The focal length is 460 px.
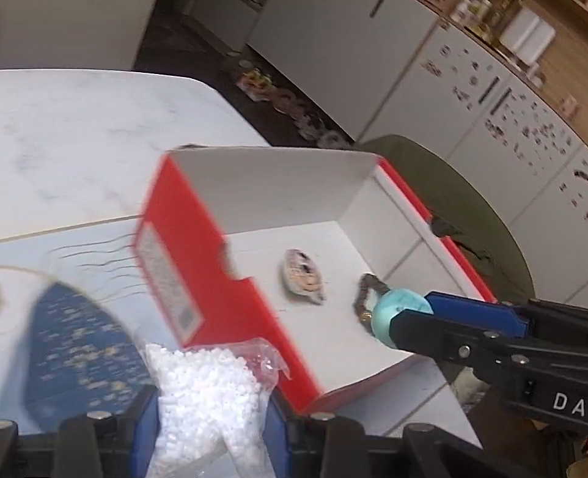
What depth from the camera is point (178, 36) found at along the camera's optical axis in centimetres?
276.4

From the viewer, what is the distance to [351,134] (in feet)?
7.553

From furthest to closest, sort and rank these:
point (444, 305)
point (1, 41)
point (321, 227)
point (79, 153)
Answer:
1. point (1, 41)
2. point (321, 227)
3. point (79, 153)
4. point (444, 305)

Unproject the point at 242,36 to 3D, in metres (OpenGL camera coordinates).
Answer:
(-0.276, 1.279, -2.678)

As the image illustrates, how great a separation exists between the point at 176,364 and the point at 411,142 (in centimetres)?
83.4

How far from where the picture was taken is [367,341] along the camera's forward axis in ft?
1.504

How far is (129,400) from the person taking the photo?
292 mm

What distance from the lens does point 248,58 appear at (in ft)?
8.774

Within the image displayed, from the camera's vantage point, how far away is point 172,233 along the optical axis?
1.093ft

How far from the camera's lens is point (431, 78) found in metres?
1.933

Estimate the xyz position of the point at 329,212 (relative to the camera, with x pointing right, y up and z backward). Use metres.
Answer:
(0.043, 0.032, -0.551)

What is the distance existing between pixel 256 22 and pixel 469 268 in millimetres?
2529

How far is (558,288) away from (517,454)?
0.701 metres

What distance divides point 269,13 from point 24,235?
2527mm

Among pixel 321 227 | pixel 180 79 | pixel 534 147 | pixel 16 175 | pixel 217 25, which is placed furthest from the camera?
pixel 217 25

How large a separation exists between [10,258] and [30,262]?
0.018m

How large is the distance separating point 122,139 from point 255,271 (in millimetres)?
218

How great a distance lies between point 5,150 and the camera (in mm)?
390

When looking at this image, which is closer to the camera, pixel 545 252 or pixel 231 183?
pixel 231 183

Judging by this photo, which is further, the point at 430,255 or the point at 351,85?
the point at 351,85

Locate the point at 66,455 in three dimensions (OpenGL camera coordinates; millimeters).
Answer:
(-43, -41, -72)

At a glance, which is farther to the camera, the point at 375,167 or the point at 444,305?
the point at 375,167

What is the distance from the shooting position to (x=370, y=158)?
1.662 ft
